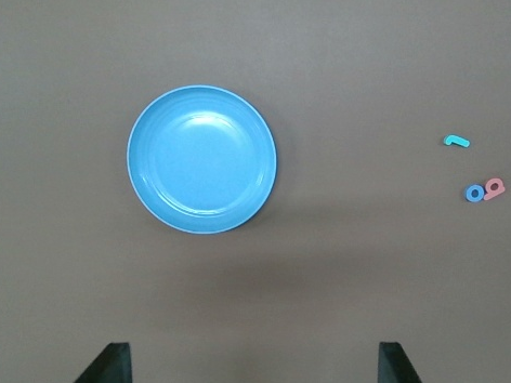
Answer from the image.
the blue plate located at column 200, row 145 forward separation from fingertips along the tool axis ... 412 mm
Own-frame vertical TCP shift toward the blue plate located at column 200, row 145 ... Up
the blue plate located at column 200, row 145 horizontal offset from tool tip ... Left 101 mm
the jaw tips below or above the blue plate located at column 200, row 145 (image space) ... Below
